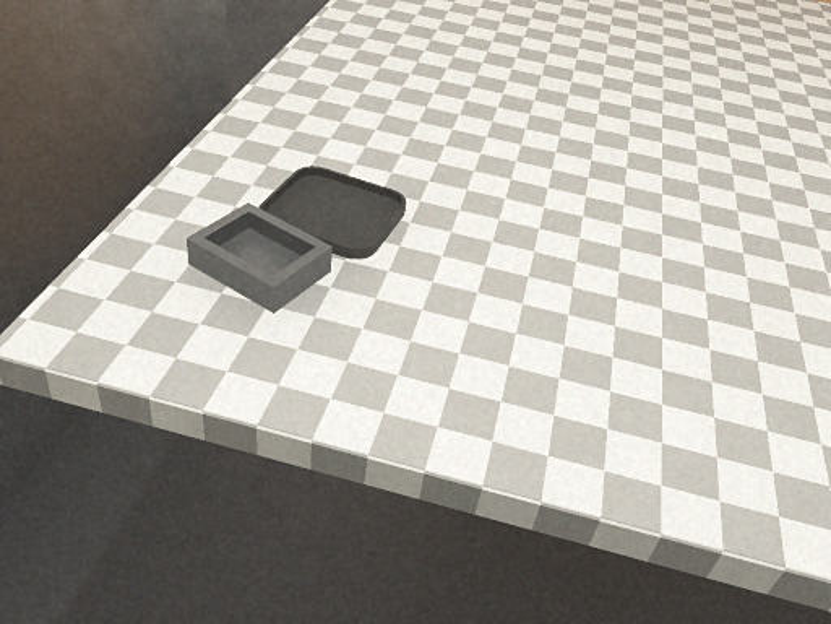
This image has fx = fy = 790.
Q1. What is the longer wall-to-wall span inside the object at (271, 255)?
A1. 2.7 in

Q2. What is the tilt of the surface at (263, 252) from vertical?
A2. 90°

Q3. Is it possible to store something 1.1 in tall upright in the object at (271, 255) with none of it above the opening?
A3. no

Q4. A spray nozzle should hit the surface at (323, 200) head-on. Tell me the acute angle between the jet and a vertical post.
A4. 0°

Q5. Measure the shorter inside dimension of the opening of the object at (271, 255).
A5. 1.9 in

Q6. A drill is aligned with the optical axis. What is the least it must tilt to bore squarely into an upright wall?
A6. 41°

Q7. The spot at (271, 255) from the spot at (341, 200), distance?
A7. 4.2 in

